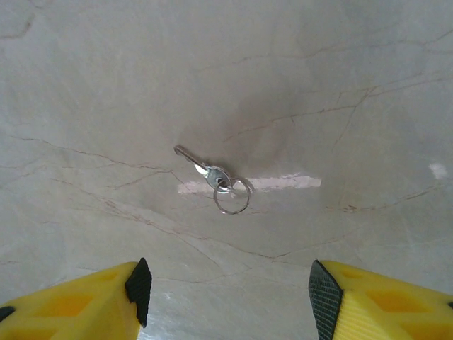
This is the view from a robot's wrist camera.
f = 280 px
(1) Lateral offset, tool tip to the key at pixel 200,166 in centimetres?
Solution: 1.2 centimeters to the left
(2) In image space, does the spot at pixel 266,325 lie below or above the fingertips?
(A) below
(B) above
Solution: A
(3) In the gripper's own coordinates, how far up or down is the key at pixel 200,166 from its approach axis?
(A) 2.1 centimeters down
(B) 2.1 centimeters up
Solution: B
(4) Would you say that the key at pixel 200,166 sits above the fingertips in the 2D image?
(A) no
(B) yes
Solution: B
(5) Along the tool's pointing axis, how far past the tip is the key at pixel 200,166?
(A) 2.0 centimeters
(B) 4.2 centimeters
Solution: B
